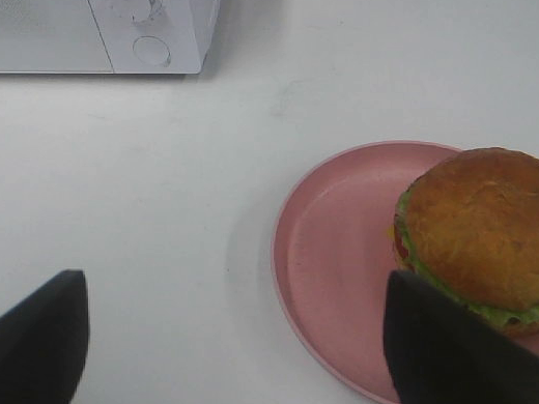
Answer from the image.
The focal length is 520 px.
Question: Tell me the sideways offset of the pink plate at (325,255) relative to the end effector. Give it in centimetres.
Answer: It's 7.3 cm right.

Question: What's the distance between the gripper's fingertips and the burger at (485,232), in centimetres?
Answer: roughly 20.9 cm

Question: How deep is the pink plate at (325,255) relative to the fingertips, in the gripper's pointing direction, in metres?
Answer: 0.243 m.

